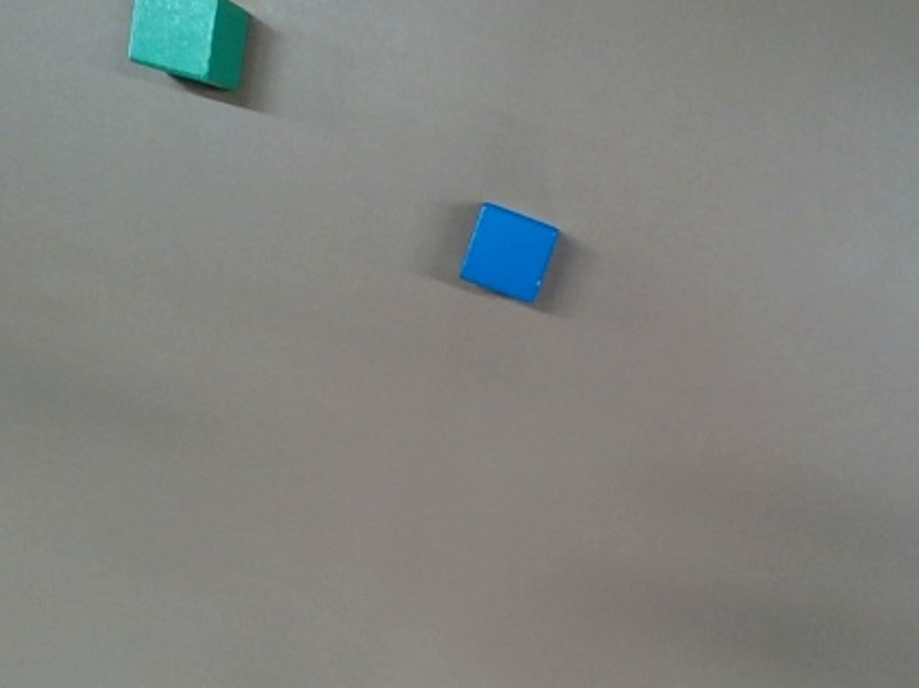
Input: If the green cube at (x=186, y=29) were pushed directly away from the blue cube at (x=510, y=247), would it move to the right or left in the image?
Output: Left.
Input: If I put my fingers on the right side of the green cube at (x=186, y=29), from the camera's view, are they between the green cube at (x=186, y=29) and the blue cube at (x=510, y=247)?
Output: Yes.
